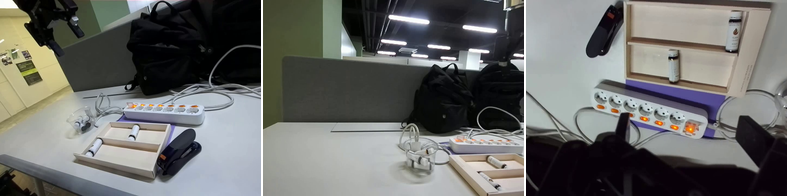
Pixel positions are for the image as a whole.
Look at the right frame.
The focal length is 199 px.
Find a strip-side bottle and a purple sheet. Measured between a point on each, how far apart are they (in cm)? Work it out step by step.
Strip-side bottle: at (673, 68), depth ≈ 46.7 cm
Purple sheet: at (697, 98), depth ≈ 51.4 cm
Offset in the image plane ≈ 9.7 cm
Depth offset = 51.4 - 46.7 = 4.7 cm
Total distance = √(offset in the image plane² + depth offset²) = √(9.7² + 4.7²) = 10.8 cm
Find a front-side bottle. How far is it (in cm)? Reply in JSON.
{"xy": [733, 32], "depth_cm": 39.9}
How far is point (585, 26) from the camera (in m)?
0.497
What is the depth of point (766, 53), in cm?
42.9
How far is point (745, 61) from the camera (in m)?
0.417
